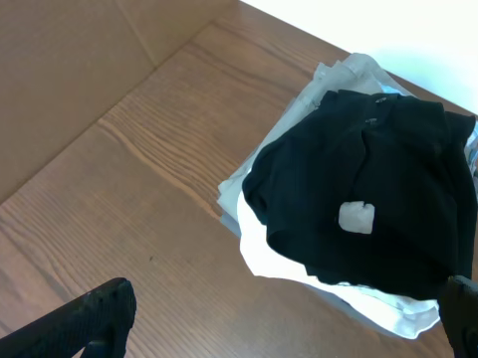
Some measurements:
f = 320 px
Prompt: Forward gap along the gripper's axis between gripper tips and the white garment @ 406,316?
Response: 14.4 cm.

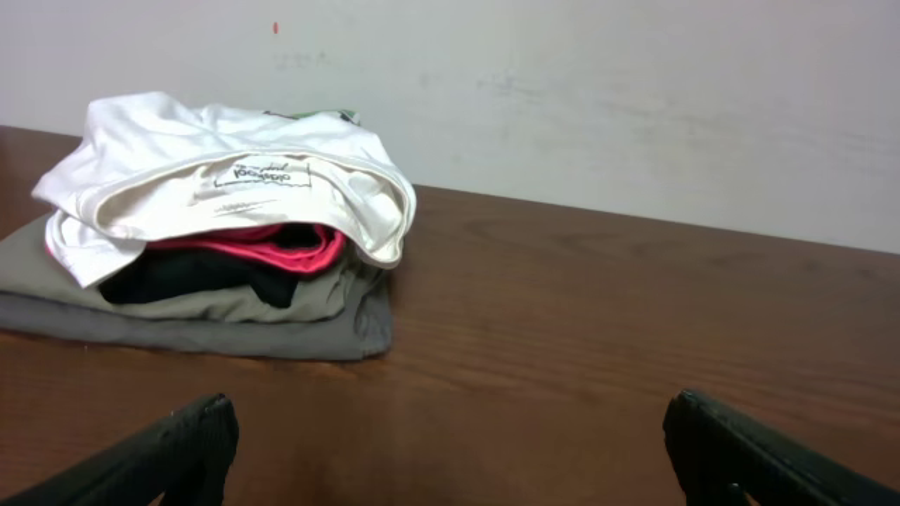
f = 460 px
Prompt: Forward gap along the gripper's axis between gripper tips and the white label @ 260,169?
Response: 20.8 cm.

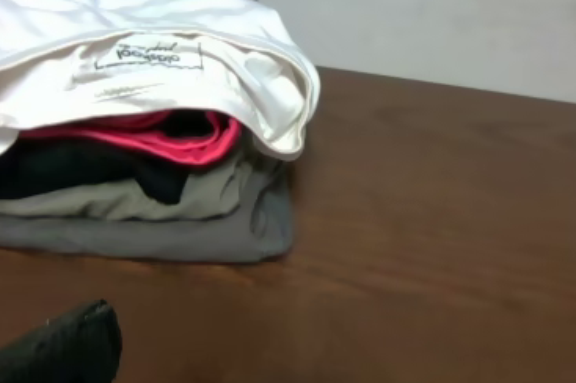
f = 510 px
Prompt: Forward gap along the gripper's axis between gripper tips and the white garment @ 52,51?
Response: 19.2 cm.

